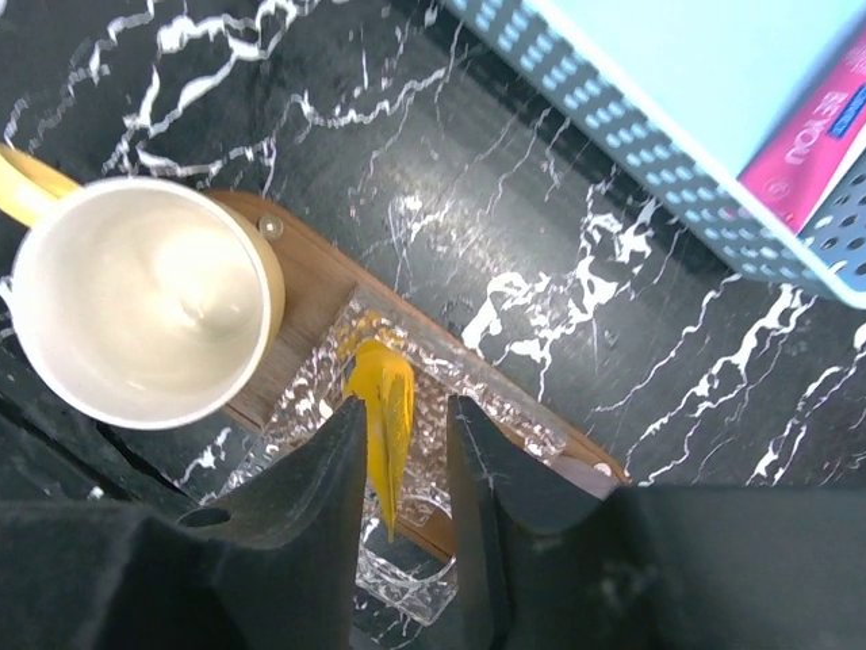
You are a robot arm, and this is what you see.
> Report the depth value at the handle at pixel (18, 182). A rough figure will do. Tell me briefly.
About 187 millimeters from the camera.
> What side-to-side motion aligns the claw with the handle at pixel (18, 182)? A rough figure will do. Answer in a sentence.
My estimate is 125 millimeters left.
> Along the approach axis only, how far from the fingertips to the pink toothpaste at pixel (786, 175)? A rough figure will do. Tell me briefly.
178 millimeters more.
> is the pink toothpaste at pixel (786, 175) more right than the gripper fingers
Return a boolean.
True
